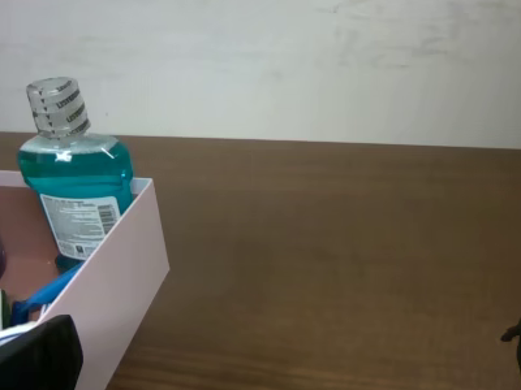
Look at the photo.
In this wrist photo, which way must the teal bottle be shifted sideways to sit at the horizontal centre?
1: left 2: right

2

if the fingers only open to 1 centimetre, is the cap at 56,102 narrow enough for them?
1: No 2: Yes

1

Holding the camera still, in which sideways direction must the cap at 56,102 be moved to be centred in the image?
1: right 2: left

1

